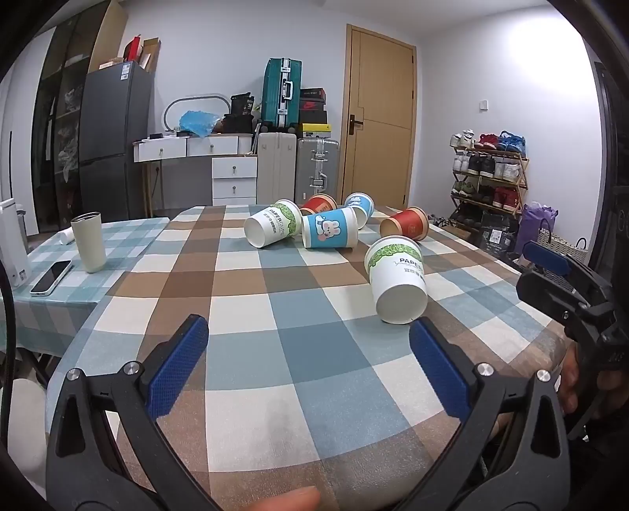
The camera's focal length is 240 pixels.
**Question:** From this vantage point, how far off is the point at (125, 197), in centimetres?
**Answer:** roughly 146.3 cm

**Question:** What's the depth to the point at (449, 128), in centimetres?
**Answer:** roughly 202.9 cm

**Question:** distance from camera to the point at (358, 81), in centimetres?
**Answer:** roughly 211.7 cm

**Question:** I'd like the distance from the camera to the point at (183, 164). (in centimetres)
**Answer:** roughly 190.8 cm

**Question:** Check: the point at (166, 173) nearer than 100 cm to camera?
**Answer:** no

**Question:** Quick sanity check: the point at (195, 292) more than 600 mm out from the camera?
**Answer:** no

